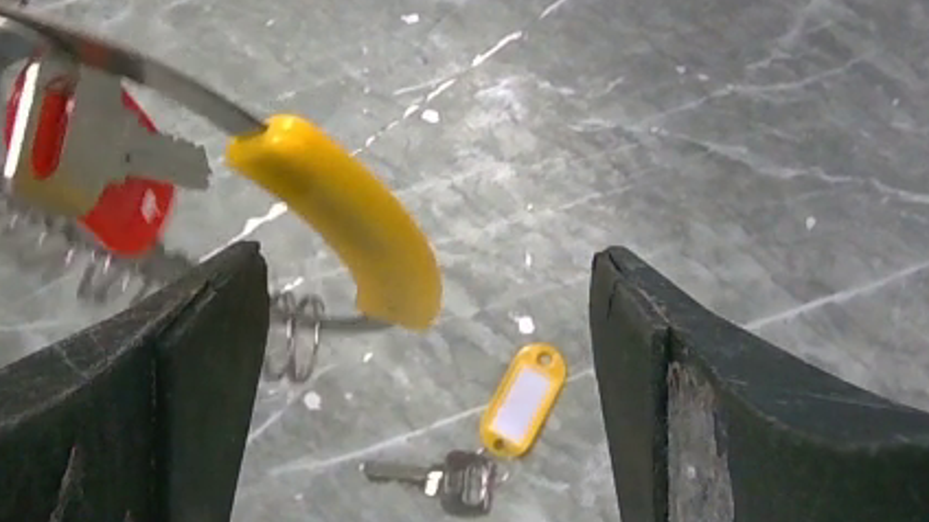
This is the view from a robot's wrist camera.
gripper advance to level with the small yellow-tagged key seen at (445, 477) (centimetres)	3.6
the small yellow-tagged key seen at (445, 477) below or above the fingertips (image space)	below
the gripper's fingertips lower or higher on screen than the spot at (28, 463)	higher
